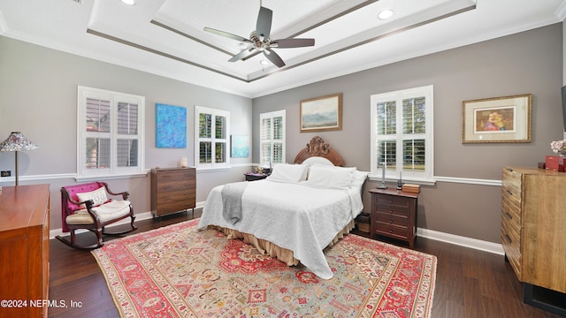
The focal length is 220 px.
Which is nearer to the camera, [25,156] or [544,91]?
[544,91]

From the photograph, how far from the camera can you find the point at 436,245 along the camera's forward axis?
10.5 feet

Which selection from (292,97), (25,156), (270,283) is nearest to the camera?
(270,283)

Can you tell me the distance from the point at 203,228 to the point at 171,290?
60.4 inches

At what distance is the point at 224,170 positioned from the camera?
18.7 feet

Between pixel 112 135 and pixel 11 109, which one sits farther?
pixel 112 135

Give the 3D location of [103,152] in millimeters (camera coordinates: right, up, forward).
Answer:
(-3148, 117, 3826)

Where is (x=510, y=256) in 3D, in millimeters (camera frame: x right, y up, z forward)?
(2432, -1043, 2324)

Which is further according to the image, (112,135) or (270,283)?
(112,135)

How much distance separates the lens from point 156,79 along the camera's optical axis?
14.5 ft

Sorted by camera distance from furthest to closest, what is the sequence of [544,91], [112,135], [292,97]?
[292,97] → [112,135] → [544,91]

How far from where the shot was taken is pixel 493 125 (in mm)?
2955

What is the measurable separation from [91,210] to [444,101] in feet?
17.5

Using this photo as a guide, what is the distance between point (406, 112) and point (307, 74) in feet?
6.92

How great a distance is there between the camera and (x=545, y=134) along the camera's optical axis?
267 cm

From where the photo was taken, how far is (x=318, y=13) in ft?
9.46

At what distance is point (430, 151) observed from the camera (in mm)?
3445

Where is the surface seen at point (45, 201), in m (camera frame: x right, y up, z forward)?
(-1.89, -0.34, 1.73)

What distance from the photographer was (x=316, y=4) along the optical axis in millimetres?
2699

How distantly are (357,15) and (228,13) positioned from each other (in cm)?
167

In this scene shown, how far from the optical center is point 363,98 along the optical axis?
163 inches

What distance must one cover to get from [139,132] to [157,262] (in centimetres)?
271

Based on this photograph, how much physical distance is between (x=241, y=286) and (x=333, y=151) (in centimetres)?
313
